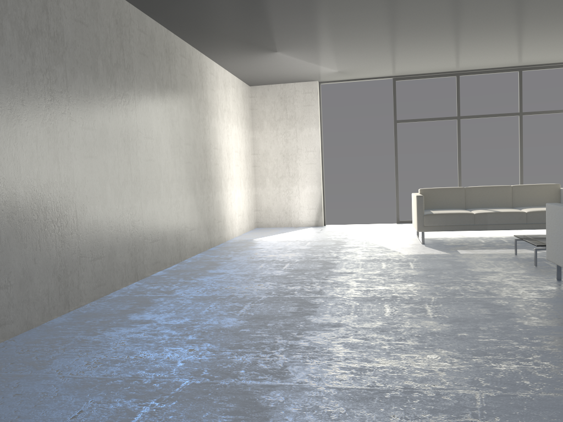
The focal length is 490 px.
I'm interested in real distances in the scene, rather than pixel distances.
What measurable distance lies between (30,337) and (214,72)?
4.67m

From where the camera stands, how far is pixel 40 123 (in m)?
3.17

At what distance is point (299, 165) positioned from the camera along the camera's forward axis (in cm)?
849

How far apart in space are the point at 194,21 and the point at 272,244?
9.55 feet

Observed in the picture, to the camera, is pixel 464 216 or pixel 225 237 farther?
pixel 225 237

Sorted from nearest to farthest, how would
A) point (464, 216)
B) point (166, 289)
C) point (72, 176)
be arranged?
point (72, 176)
point (166, 289)
point (464, 216)

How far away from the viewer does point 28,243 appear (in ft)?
9.93

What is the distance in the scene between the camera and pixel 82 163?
11.8 feet

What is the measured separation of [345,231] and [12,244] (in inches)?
210

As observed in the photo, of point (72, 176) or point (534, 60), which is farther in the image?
point (534, 60)

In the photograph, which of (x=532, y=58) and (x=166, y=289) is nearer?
(x=166, y=289)

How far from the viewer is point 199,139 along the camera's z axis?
6020 mm

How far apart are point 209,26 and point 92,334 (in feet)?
11.6

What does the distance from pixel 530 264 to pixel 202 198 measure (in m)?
3.69

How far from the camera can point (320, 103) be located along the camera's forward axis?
846 centimetres

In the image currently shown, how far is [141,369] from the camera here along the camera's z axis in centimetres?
230

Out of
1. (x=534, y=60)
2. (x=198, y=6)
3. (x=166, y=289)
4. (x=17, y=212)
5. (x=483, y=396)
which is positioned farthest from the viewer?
(x=534, y=60)

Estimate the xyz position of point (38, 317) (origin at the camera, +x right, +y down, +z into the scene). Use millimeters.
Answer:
(-1543, 680, 3100)

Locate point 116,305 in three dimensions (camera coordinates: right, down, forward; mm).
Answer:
(-1197, 687, 3531)

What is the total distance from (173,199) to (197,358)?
3015mm

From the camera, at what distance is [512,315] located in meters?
2.89

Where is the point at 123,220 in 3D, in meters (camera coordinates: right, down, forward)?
(-1.35, 0.08, 4.18)

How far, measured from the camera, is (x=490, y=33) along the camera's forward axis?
19.3 feet
